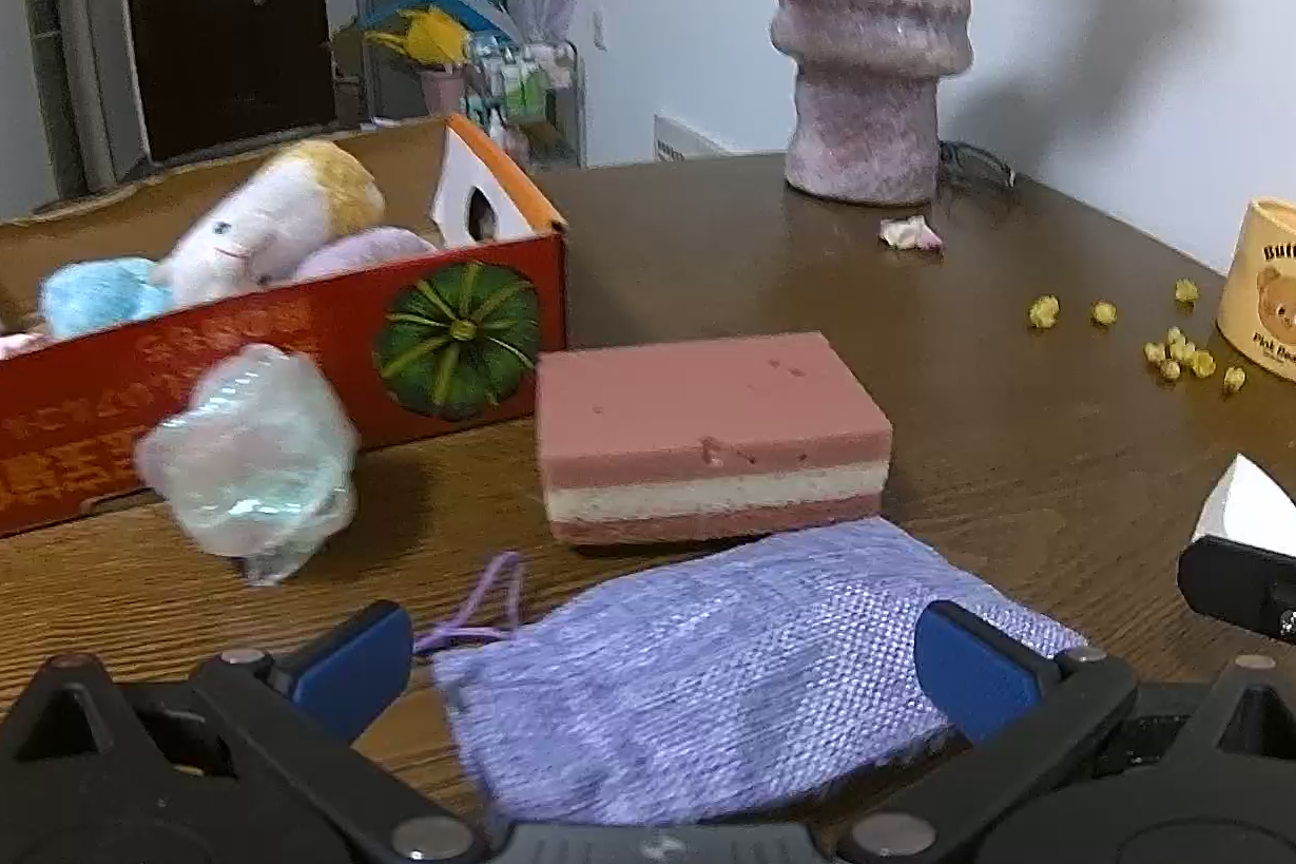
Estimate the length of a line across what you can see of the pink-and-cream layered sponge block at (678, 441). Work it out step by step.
Physical size ≈ 10.0 cm
Edges: (539, 453), (890, 425)
Size in pixels = sqrt((890 - 539)^2 + (453 - 425)^2) = 352 px
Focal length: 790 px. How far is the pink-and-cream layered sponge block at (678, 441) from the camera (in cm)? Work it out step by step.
Distance from the camera = focal length * physical size / size in pixels = 790 * 10.0 / 352 = 22.4 cm
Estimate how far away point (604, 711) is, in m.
0.142
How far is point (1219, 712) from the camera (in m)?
0.072
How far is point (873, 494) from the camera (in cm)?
23.0
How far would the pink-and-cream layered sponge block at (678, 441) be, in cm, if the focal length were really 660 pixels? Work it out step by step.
Distance from the camera = focal length * physical size / size in pixels = 660 * 10.0 / 352 = 18.8 cm
